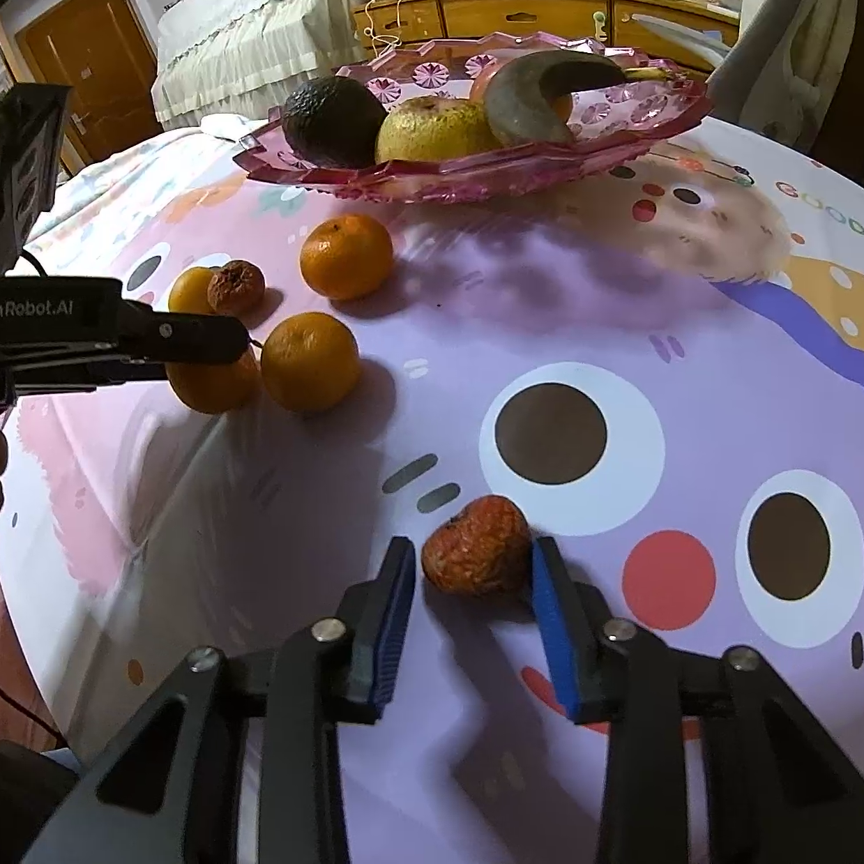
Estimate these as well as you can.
Query: the shrivelled red fruit, width
Answer in cm. Answer in a sentence.
Result: The span of the shrivelled red fruit from edge to edge is 3.0 cm.
Query: What depth would a depth sensor at the camera report for the shrivelled red fruit? Answer in cm. Answer in a sentence.
Result: In this image, the depth of the shrivelled red fruit is roughly 10.7 cm.
